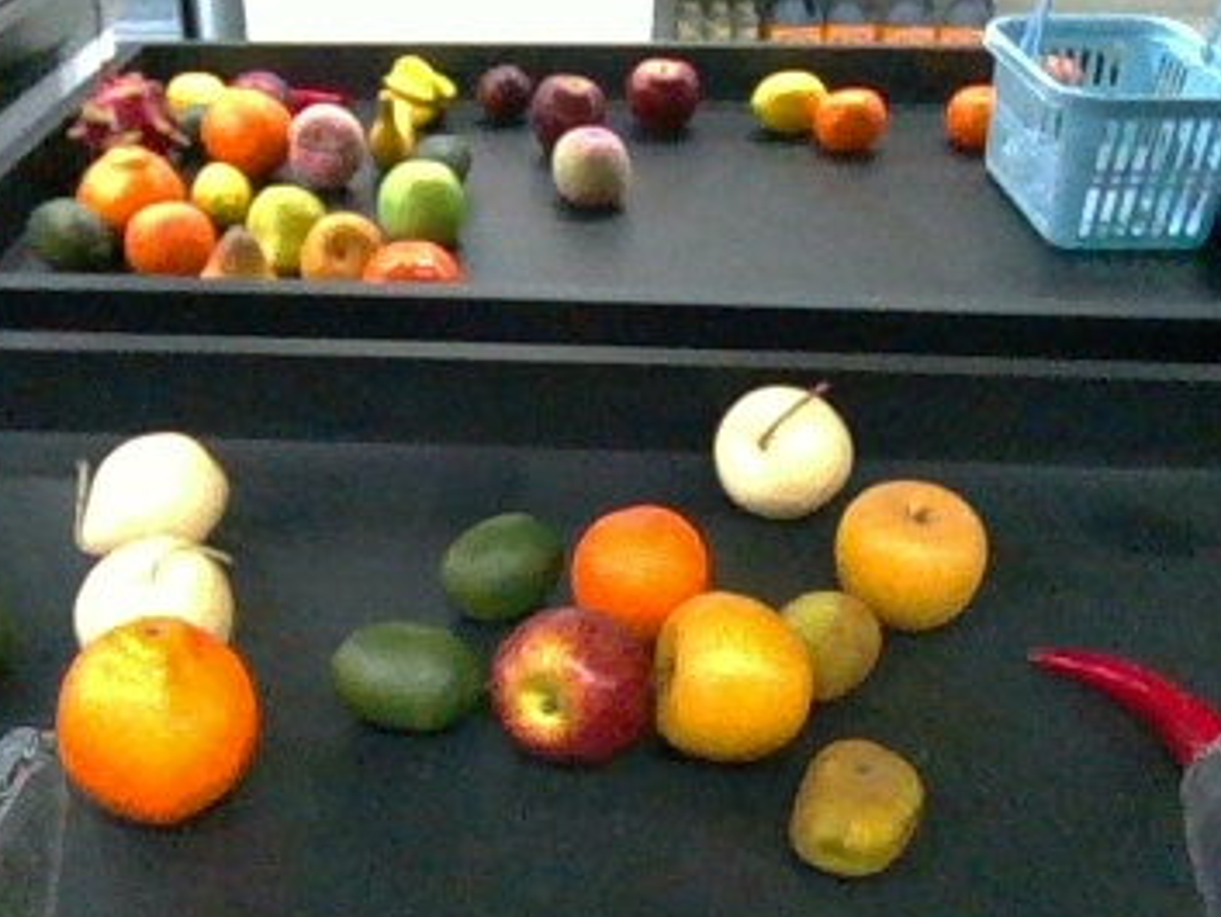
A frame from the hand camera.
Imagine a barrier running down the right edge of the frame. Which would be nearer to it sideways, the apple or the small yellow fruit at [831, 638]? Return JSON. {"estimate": "the small yellow fruit"}
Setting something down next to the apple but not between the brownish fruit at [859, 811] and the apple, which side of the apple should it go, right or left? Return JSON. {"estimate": "left"}
